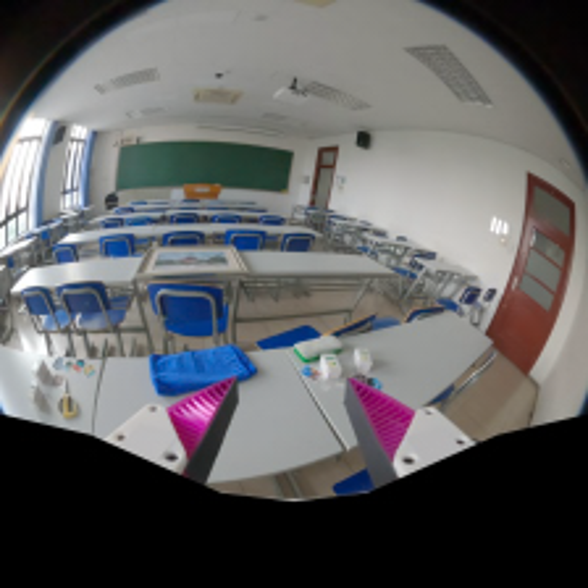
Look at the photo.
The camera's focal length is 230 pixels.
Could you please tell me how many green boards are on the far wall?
There is one long green board on the far wall.
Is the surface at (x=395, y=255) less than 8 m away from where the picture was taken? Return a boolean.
true
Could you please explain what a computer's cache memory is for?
Cache memory keeps frequently used data close to the processor so it can be reached more quickly.
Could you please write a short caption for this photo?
A gripper reaches over a table in a classroom with rows of desks and blue chairs.
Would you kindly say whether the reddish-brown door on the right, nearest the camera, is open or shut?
The nearest reddish-brown door on the right is shut.
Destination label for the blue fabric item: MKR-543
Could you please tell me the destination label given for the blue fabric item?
MKR-543
